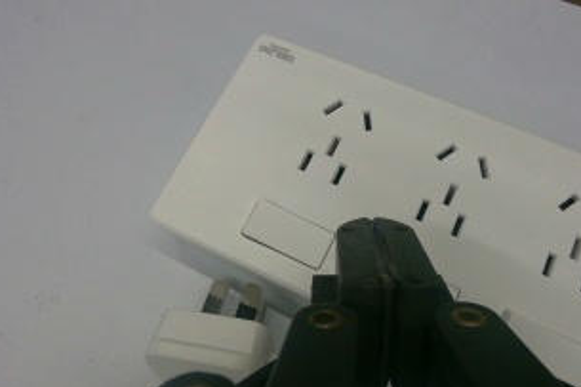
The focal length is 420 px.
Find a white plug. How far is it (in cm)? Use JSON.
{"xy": [204, 342], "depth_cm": 12.2}
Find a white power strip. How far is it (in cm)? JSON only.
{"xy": [566, 243], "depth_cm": 13.4}
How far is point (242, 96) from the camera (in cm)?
15.6
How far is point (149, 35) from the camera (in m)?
0.196
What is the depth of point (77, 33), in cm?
19.8
